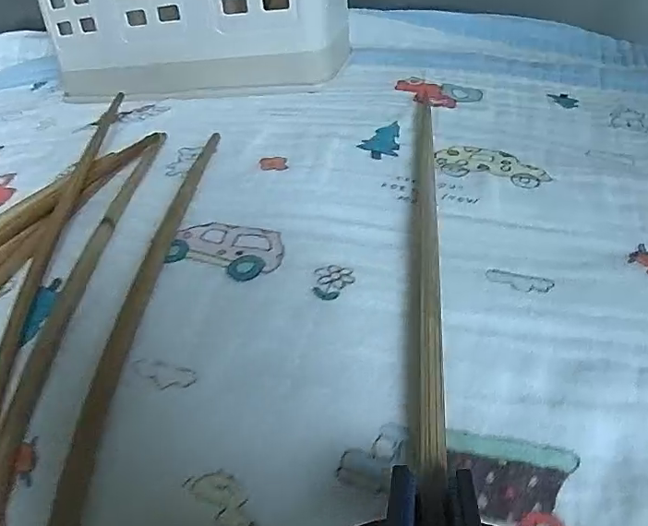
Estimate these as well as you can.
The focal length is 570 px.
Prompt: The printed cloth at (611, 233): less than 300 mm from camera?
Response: Yes.

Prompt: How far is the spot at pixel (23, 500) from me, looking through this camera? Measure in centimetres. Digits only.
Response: 14

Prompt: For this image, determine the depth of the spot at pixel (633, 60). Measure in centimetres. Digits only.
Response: 32

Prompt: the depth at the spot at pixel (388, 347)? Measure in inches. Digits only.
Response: 6

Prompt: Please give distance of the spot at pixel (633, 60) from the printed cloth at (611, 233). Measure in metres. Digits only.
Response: 0.21

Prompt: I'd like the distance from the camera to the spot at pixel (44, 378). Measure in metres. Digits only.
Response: 0.17

